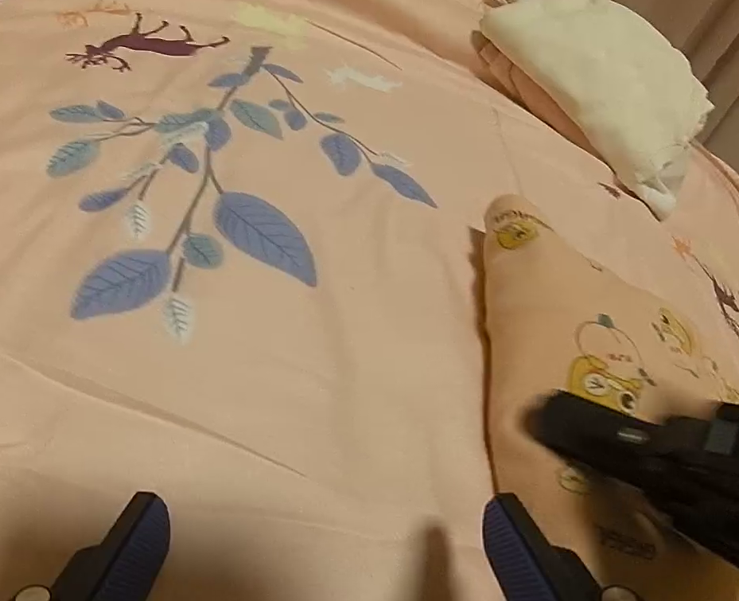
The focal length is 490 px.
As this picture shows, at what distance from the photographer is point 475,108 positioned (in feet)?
1.36

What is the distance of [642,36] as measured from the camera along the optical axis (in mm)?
473

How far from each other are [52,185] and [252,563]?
0.16m

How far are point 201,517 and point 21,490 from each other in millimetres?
46

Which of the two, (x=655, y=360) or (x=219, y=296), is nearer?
(x=219, y=296)

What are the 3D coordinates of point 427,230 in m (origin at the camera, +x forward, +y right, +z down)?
(0.240, 0.029, -0.035)

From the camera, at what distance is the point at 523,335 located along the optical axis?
0.610 ft

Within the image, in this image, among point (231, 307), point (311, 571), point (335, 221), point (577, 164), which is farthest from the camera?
point (577, 164)

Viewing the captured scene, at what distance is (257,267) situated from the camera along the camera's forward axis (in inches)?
6.77

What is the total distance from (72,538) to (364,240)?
161mm

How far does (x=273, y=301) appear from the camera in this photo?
0.16 metres

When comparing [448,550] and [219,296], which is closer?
[448,550]

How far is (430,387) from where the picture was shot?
0.17m

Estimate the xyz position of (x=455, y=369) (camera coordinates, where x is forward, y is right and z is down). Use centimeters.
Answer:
(17.9, 3.2, 2.5)

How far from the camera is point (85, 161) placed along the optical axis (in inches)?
6.92

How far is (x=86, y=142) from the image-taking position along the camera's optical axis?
18.5 cm

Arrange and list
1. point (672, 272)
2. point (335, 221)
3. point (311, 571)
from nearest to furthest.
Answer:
point (311, 571)
point (335, 221)
point (672, 272)

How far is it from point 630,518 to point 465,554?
0.200 ft

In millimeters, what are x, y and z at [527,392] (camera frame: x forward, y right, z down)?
(167, 57, 32)

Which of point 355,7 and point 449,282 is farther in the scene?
point 355,7

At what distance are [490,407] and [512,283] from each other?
60 millimetres

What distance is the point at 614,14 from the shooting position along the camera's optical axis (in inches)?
18.76

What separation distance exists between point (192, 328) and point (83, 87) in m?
0.18
